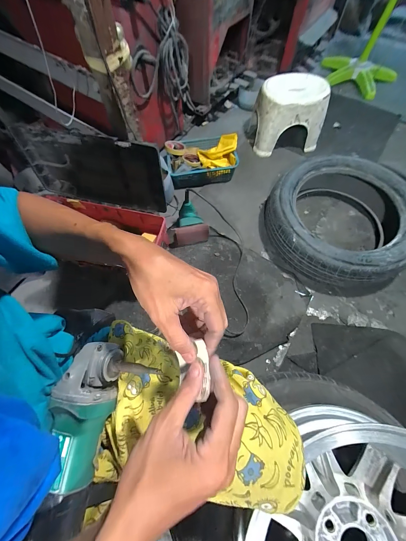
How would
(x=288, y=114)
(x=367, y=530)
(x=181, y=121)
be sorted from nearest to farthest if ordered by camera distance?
(x=367, y=530) → (x=288, y=114) → (x=181, y=121)

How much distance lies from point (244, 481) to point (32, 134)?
0.866 m

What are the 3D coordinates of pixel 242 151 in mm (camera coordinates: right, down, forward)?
(208, -620, 1138)

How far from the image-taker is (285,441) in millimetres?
262

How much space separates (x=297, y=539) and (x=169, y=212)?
962mm

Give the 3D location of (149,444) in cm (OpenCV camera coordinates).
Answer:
(-4.5, 14.7, 18.6)

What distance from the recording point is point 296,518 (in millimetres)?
415

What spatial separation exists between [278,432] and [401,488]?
1.415 feet

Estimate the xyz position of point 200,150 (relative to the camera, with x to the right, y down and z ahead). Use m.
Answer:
(-0.010, -0.560, 1.019)

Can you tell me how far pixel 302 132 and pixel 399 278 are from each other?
77.1 centimetres

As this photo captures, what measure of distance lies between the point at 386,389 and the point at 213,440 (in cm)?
73.7

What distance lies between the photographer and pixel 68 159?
64.5 cm

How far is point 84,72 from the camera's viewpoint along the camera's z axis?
0.503 meters

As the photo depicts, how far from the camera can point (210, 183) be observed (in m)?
1.013

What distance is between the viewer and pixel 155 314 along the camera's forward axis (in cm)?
21.9

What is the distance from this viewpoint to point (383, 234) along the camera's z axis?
87.0 cm

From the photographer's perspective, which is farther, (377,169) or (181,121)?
(181,121)

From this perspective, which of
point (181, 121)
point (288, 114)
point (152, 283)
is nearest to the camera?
point (152, 283)

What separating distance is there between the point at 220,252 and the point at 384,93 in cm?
144.9

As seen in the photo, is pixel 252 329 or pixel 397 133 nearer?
pixel 252 329

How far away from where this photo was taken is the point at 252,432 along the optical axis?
0.265 metres

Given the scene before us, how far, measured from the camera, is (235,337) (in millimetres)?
722
